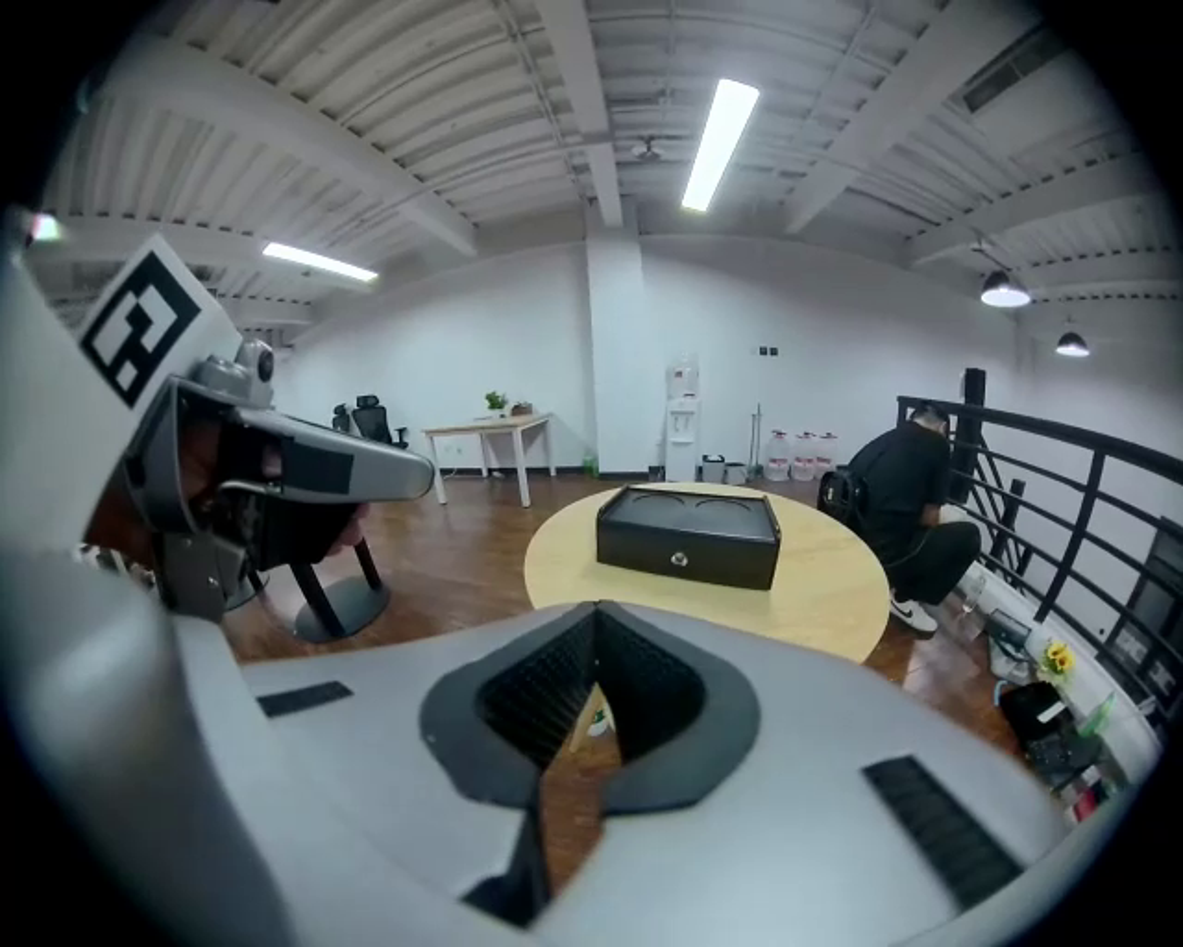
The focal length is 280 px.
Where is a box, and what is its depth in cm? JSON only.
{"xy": [705, 537], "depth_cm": 32.3}
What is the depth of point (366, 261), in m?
2.48
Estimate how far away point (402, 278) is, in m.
2.80
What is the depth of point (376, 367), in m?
3.28
